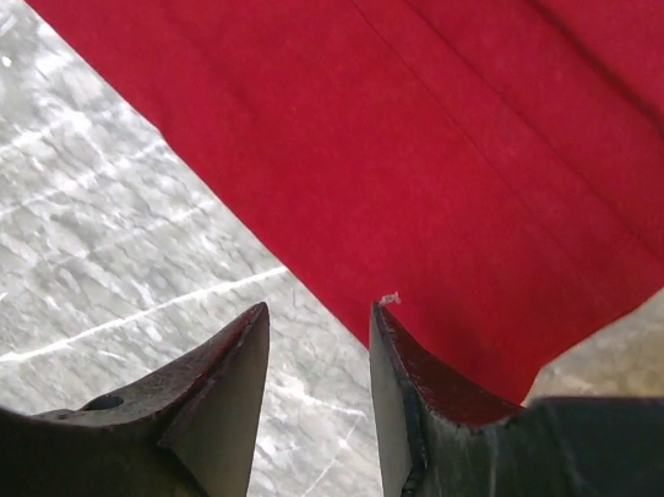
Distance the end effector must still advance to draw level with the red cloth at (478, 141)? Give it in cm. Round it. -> The red cloth at (478, 141) is 8 cm ahead.
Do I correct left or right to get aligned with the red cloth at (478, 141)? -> Easy: right.
